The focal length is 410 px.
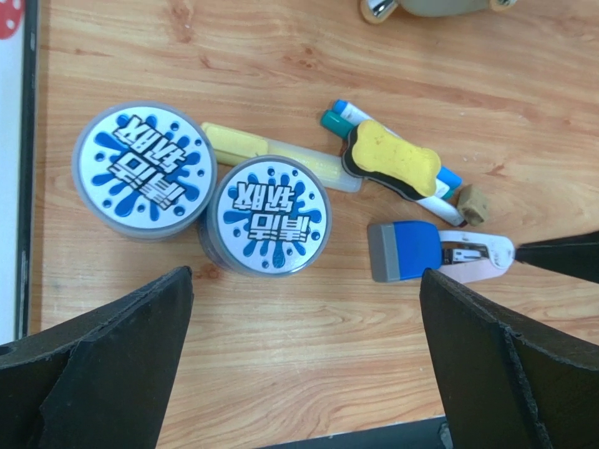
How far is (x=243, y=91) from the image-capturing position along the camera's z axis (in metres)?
0.284

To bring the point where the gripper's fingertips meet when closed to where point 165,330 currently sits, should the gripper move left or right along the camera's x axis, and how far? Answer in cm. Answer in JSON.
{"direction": "left", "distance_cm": 4.2}

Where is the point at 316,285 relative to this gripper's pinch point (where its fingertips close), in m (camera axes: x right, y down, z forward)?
(0.010, 0.023, 0.140)

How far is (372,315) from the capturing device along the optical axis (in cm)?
30.2

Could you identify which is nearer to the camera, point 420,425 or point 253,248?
point 253,248

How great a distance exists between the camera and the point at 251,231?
0.673 ft

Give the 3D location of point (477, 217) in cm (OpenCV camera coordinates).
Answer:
(14.0, -0.6, 31.4)

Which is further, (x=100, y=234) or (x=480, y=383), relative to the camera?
(x=100, y=234)

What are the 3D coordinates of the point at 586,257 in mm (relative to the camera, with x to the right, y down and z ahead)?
(148, 17, 203)

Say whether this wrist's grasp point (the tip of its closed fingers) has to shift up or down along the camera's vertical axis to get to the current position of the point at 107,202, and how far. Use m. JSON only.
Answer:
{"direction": "up", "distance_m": 0.030}

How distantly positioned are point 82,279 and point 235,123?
138mm

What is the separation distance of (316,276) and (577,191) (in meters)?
0.289

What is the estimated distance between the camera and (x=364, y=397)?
0.962 ft

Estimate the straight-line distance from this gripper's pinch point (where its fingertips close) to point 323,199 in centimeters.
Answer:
7.9

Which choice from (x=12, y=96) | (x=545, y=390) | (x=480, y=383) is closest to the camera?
(x=545, y=390)

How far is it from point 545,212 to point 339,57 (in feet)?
0.784

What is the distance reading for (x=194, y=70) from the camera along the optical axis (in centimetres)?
27.4

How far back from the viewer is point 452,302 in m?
0.115

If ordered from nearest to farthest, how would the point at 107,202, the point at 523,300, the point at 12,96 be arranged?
1. the point at 107,202
2. the point at 12,96
3. the point at 523,300

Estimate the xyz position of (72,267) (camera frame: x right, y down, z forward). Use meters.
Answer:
(-0.133, 0.025, 0.238)

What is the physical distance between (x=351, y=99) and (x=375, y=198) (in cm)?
7.9

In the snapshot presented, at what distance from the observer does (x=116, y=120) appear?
18.8cm

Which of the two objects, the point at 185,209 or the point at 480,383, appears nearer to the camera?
the point at 480,383

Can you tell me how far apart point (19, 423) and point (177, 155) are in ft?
0.492

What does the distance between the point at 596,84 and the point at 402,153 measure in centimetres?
28.6

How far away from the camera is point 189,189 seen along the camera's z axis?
0.644 ft

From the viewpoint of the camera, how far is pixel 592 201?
39.6 cm
